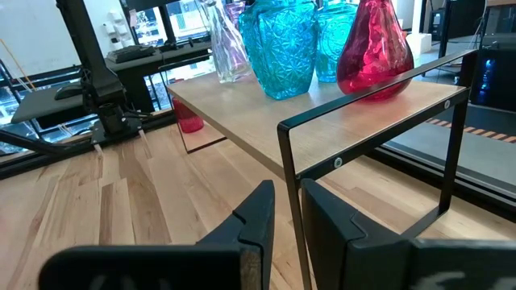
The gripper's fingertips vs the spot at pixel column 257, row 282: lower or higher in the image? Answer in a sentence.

In the image, the gripper's fingertips appear higher than the spot at pixel column 257, row 282.

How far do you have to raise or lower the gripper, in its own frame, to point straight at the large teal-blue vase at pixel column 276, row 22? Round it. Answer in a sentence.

Go 0.08 m up.

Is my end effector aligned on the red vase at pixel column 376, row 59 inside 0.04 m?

no

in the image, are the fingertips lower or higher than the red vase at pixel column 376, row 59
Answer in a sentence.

In the image, the fingertips appear lower than the red vase at pixel column 376, row 59.

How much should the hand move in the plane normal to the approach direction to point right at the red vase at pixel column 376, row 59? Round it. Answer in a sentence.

It's 0.09 m right and 0.05 m up.

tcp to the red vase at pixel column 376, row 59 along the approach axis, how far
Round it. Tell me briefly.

Something like 0.14 m.

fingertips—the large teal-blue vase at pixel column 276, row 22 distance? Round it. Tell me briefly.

0.20 m, roughly.

